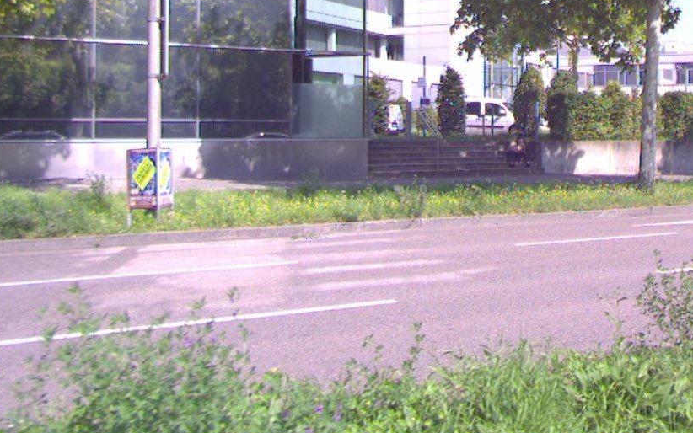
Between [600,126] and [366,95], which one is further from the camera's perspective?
[600,126]

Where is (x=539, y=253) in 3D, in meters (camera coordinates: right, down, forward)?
(2.23, 0.43, 9.49)

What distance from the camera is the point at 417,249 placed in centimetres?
1019

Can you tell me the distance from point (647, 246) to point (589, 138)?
62.7 feet

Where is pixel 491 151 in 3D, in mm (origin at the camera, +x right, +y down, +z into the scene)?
(4802, -2047, 27309)

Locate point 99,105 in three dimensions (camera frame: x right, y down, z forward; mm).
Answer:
(-6199, -2811, 22796)

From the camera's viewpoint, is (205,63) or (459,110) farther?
(459,110)

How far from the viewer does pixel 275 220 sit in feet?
43.6

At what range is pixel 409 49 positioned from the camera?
6891 centimetres

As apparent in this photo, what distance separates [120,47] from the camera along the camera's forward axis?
2271 centimetres

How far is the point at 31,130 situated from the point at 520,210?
13.3 meters

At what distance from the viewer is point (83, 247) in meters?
11.4

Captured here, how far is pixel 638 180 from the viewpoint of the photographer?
18.0m

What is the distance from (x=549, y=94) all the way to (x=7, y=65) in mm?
16170

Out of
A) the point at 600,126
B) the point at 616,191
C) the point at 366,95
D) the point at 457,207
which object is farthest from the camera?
the point at 600,126

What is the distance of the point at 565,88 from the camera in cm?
2781

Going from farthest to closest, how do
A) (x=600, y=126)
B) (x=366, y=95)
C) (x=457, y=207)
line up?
(x=600, y=126), (x=366, y=95), (x=457, y=207)

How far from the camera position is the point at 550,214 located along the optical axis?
14641 mm

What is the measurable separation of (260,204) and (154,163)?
5.60ft

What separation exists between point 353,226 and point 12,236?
462 cm

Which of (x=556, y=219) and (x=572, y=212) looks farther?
(x=572, y=212)

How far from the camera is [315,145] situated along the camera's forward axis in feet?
81.1

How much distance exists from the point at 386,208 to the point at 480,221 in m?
1.61
